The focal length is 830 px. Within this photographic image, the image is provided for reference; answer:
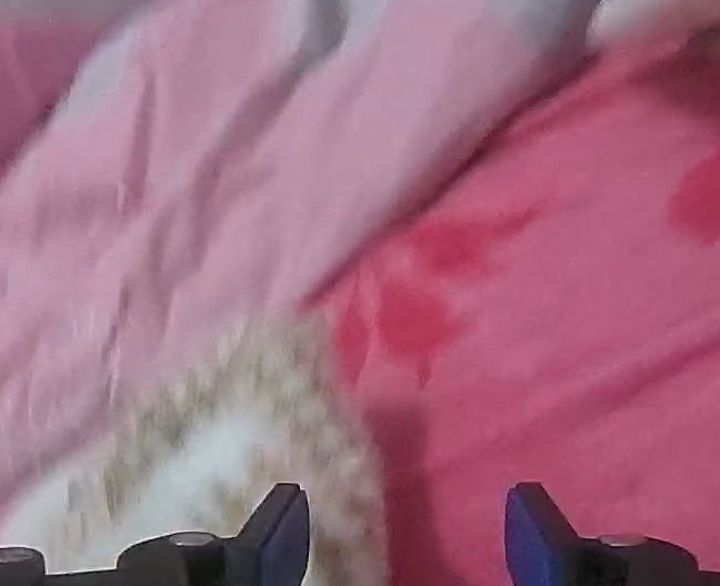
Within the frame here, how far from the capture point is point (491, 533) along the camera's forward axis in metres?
0.222

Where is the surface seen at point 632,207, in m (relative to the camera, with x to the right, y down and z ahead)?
(0.099, -0.031, 0.289)

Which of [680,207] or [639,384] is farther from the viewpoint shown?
[680,207]

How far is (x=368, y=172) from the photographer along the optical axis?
0.401m

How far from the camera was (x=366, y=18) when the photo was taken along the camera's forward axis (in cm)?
44.5

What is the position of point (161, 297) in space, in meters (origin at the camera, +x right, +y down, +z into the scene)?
(-0.110, 0.002, 0.453)

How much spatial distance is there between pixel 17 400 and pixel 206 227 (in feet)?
0.565

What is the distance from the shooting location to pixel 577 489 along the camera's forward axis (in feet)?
0.695

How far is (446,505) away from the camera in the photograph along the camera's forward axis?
24.2 centimetres

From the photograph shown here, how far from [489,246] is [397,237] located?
68 millimetres

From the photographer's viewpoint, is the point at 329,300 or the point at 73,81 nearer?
the point at 329,300

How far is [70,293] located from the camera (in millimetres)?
517

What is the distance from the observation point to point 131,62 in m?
0.553

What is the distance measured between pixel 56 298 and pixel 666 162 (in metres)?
0.398

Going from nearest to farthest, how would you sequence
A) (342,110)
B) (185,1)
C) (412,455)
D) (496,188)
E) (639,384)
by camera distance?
(639,384) → (412,455) → (496,188) → (342,110) → (185,1)

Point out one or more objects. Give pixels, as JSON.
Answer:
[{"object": "sweater", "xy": [261, 433]}]

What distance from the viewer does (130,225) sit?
0.487 meters

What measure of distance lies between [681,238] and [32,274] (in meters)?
0.487
